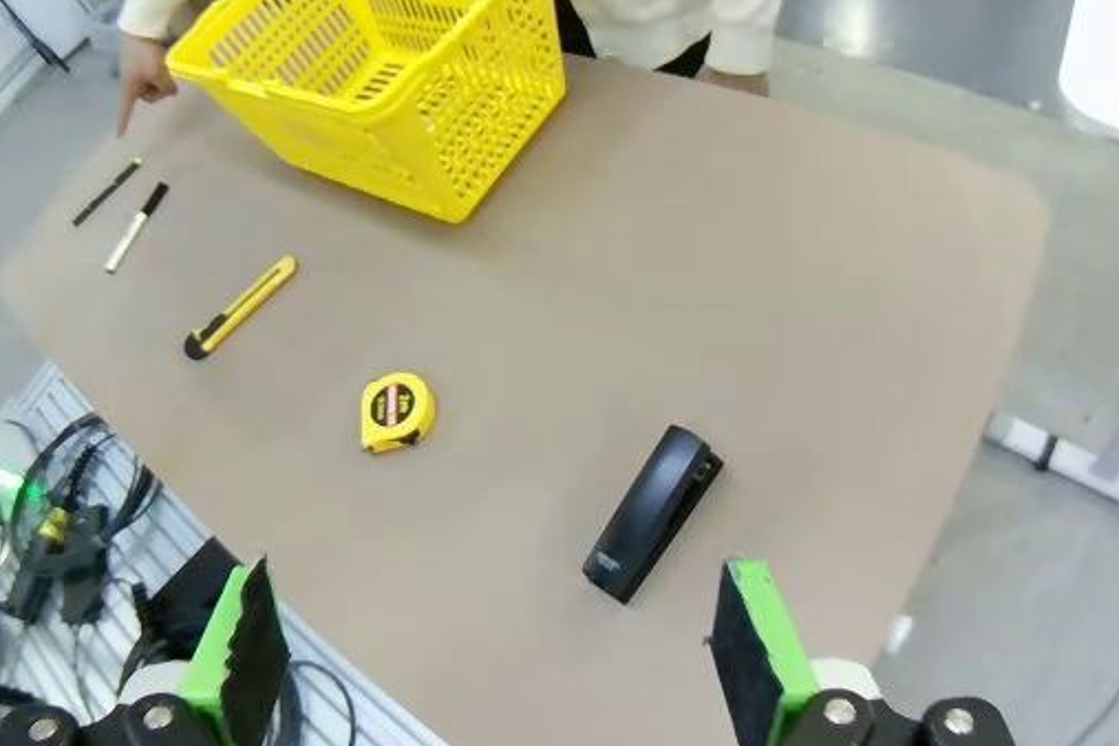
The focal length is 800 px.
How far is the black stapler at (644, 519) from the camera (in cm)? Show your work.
True size ~ 11.2 cm
Edges: (599, 585), (700, 440)
Size in pixels = sqrt((700 - 599)**2 + (585 - 440)**2) = 177 px
Depth = focal length * true size / size in pixels = 800 * 11.2 / 177 = 50.6 cm
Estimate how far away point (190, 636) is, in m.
0.76
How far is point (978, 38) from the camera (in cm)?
178.3
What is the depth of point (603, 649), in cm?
49.3
